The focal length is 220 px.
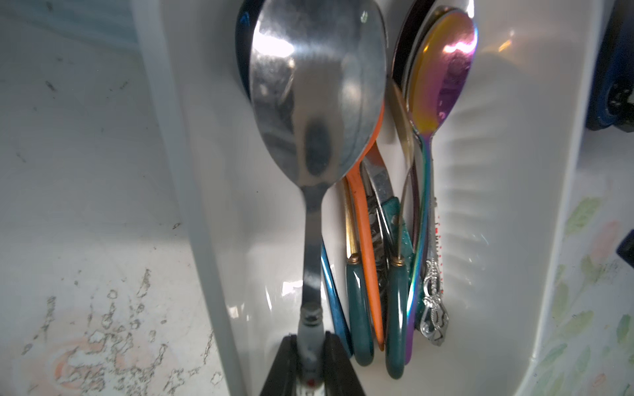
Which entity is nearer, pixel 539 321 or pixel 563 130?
pixel 563 130

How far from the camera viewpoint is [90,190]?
108 millimetres

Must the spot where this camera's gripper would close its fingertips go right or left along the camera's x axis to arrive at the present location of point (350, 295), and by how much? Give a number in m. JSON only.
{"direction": "right", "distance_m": 0.026}

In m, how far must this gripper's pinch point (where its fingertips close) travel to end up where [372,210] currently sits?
0.07

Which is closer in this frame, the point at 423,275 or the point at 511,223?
the point at 511,223

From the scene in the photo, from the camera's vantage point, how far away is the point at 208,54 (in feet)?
0.35

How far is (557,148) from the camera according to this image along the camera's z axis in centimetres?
10.1

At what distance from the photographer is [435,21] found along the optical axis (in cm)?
10.6

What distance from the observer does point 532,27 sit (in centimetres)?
9.8

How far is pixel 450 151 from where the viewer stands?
0.15 meters

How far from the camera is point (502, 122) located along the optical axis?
11.9 cm

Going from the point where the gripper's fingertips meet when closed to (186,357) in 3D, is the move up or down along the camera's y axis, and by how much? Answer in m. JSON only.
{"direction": "down", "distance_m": 0.037}

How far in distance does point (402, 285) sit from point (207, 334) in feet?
0.41

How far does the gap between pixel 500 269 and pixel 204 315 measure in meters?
0.18

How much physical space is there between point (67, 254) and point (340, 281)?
5.95 inches

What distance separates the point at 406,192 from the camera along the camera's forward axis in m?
0.14

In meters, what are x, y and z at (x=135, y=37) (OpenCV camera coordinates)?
(-0.079, -0.073, 0.100)

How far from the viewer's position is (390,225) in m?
0.14

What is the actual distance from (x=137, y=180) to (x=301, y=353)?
0.360ft

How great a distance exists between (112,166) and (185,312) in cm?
8.4

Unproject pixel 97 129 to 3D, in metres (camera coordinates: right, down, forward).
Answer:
(-0.099, -0.035, 0.104)

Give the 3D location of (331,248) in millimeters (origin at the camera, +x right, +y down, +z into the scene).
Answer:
(13, 25, 148)

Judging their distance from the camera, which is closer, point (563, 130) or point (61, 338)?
point (563, 130)

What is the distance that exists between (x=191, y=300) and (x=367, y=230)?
0.367ft

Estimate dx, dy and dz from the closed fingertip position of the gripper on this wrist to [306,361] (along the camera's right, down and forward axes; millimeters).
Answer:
(-2, 3, -12)
